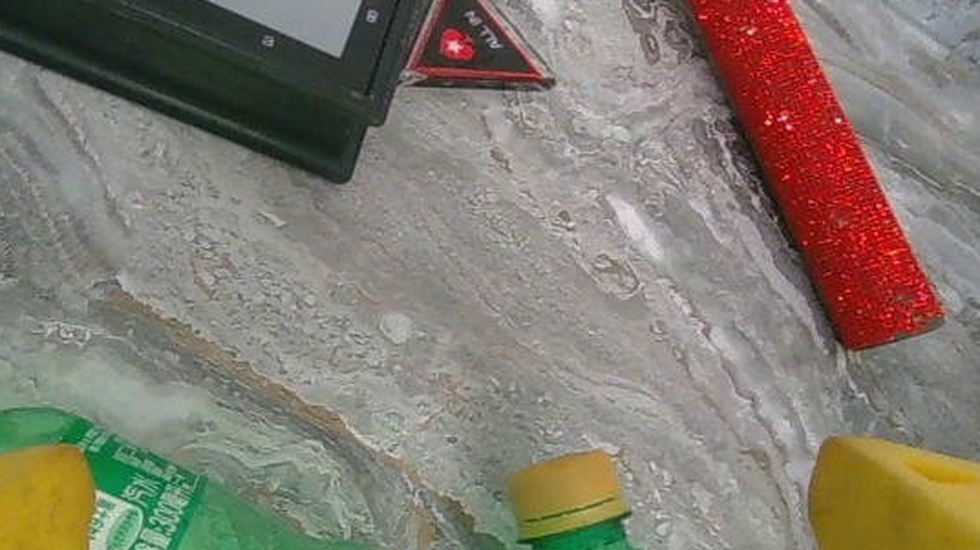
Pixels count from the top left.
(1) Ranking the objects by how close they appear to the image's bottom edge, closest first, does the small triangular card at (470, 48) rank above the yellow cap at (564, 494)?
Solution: no
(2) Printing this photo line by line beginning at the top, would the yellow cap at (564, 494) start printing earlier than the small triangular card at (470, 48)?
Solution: no
